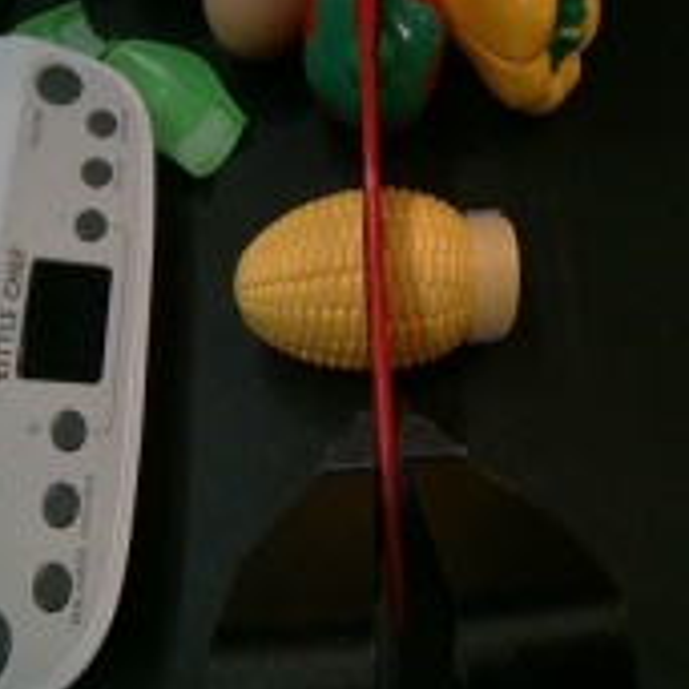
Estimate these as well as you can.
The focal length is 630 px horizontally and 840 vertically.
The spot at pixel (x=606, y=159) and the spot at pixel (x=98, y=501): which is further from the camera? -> spot at pixel (x=606, y=159)
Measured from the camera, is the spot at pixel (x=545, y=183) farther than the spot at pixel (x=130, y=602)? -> Yes.
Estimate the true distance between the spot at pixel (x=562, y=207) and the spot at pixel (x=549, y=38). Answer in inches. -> 1.6
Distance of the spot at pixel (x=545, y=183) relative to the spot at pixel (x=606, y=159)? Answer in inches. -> 0.9
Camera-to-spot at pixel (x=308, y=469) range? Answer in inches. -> 7.5
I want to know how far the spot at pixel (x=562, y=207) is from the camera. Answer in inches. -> 8.3
